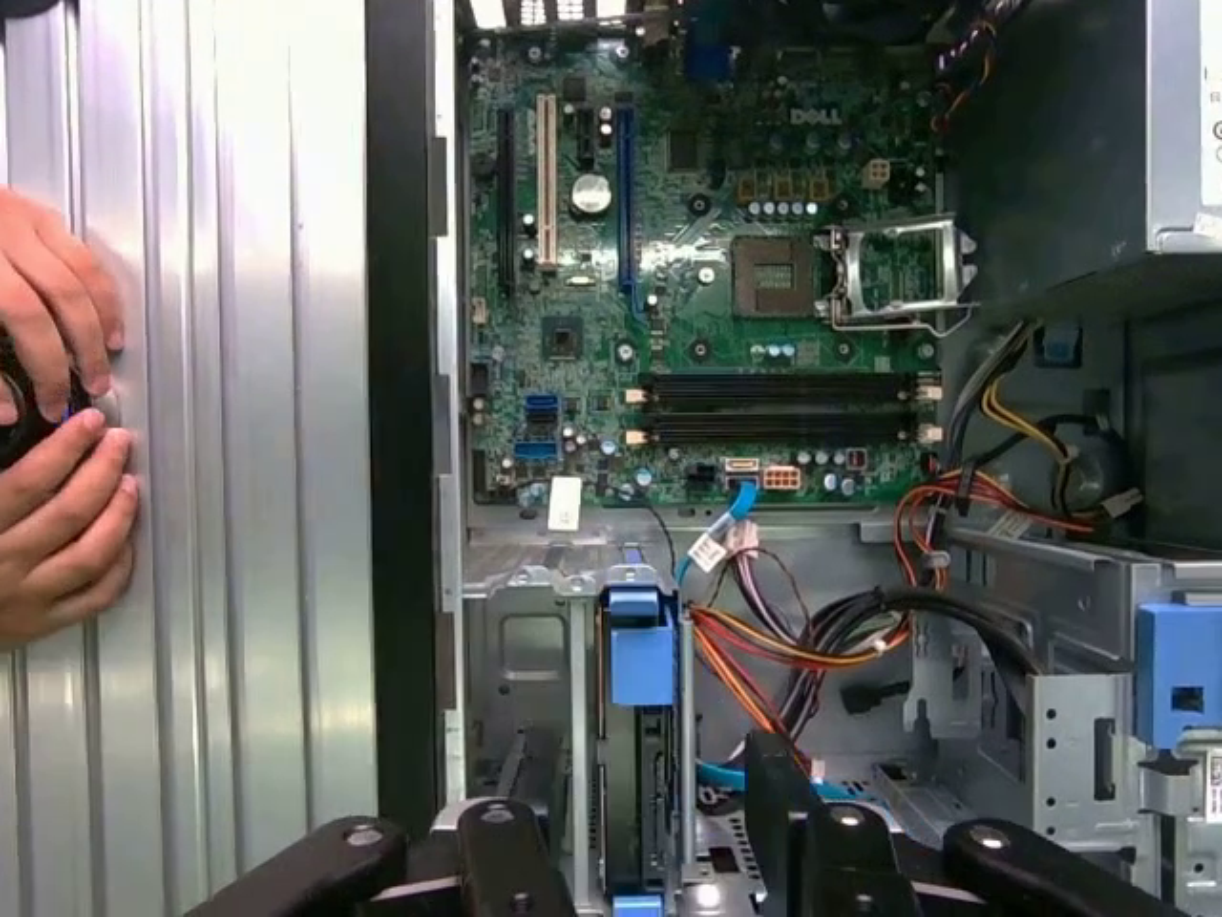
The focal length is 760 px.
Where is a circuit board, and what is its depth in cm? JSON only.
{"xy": [652, 199], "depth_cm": 39.4}
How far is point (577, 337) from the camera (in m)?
0.39
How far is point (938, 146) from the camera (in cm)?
39.5
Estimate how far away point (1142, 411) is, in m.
0.40
